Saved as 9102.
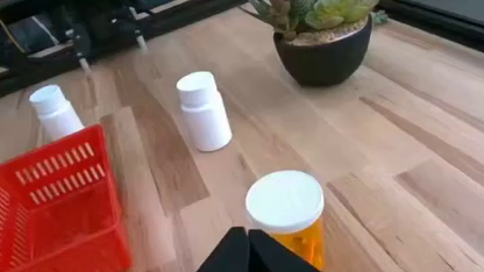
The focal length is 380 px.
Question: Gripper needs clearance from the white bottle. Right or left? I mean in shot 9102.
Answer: right

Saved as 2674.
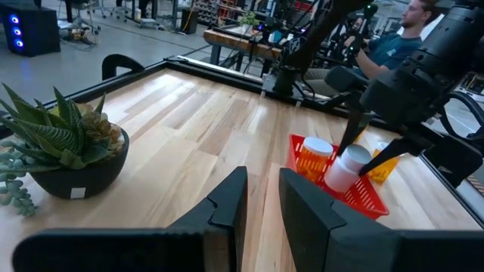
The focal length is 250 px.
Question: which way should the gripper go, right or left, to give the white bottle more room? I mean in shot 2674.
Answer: left

